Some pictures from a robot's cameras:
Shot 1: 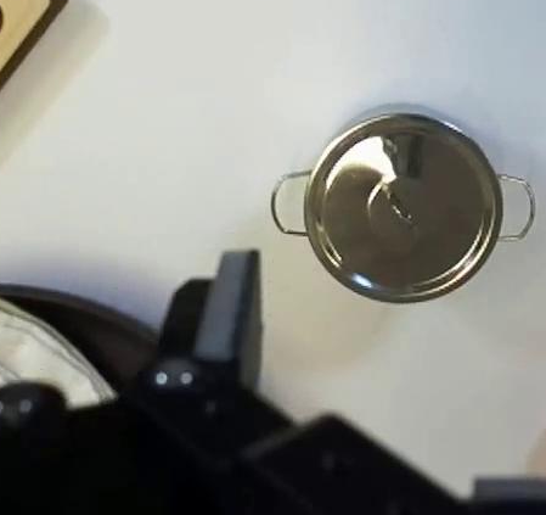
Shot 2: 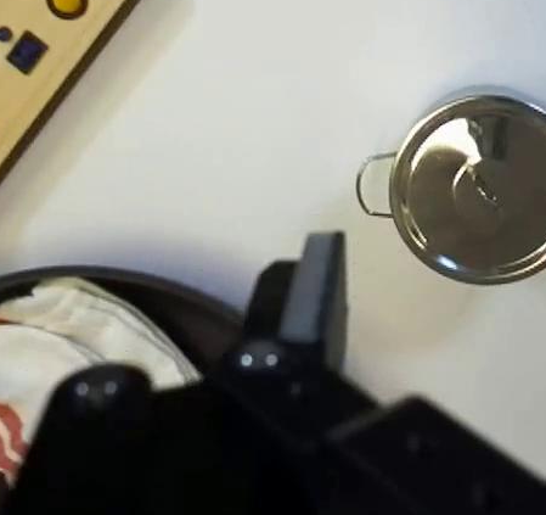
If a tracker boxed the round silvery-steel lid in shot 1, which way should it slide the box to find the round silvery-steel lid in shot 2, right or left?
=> right
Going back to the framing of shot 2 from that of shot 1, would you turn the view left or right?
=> left
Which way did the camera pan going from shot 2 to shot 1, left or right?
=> right
